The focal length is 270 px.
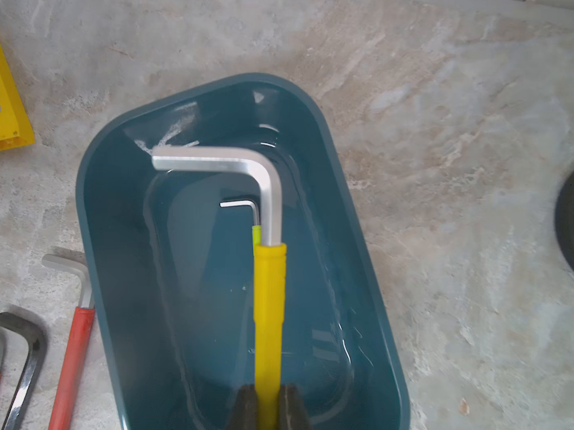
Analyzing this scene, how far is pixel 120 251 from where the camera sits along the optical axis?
20.1cm

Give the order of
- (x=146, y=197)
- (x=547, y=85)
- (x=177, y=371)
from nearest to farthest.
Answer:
(x=177, y=371) < (x=146, y=197) < (x=547, y=85)

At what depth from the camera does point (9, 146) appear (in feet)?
0.789

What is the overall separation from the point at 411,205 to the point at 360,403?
0.501ft

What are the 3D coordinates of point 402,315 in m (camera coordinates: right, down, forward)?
(0.092, 0.076, 0.224)

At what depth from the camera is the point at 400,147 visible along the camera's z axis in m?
0.247

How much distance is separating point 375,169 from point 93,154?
21.3 cm

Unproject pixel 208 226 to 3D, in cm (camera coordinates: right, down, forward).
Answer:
(-6.9, 1.0, 23.4)

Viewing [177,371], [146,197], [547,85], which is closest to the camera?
[177,371]

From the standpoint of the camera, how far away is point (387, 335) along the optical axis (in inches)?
6.21

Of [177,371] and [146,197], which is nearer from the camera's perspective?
[177,371]

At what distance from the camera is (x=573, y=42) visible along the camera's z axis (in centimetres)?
26.6

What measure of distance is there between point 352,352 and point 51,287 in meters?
0.268

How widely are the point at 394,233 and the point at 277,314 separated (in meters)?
0.174

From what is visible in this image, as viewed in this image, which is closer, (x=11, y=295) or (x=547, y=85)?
(x=11, y=295)

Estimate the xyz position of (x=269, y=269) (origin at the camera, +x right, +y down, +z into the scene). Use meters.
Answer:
(-0.006, 0.016, 0.085)

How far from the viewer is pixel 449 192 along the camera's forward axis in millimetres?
240

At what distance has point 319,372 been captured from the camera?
0.703 feet

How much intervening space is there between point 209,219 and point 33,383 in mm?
203

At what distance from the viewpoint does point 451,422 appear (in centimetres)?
21.1

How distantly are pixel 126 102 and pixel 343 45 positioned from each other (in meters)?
0.207

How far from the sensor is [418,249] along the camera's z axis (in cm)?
23.2

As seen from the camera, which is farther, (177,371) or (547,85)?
(547,85)
